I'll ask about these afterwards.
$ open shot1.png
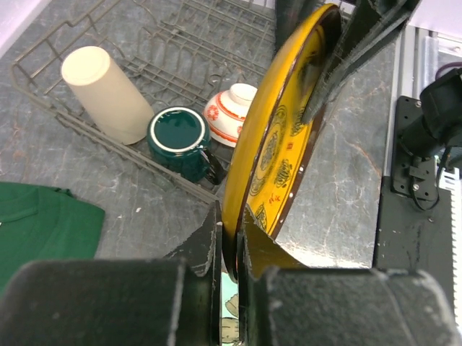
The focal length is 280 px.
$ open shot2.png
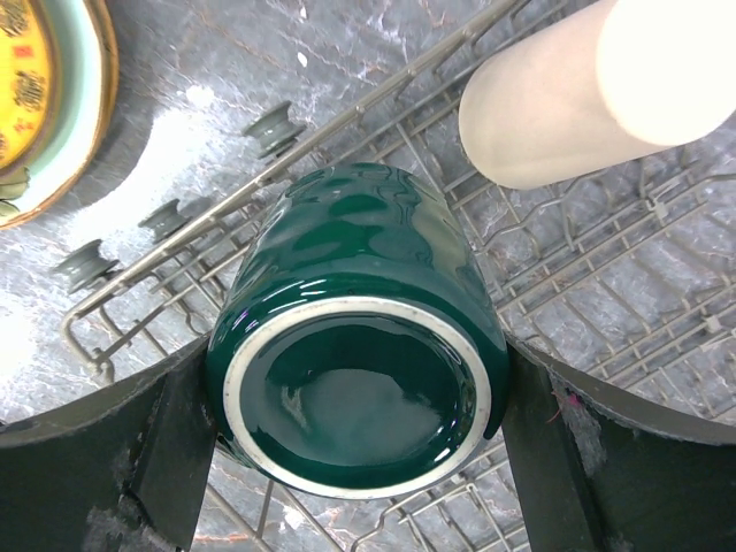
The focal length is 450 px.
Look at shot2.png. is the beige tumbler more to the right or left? right
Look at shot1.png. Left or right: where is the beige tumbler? left
